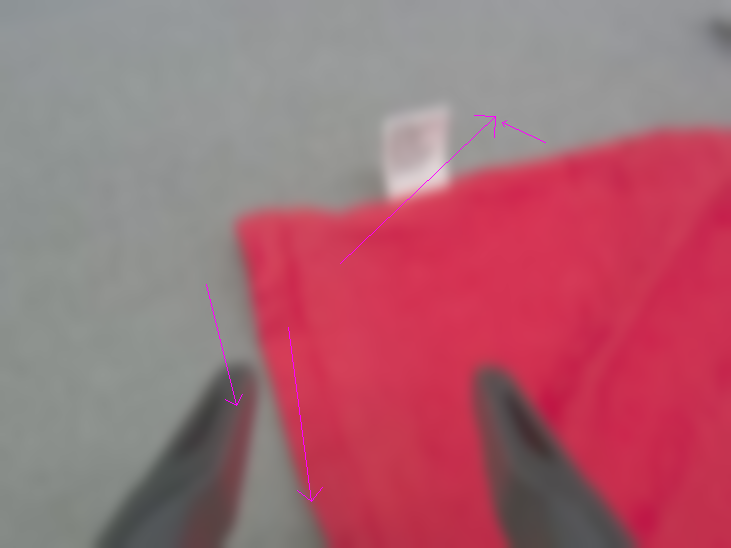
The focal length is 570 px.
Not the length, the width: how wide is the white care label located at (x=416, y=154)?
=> Probably around 2.6 centimeters.
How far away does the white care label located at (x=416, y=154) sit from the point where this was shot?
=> Maybe 22.8 centimeters.
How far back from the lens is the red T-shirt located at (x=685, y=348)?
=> Around 20.9 centimeters.
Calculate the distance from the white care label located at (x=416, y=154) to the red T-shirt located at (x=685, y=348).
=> roughly 12.8 centimeters
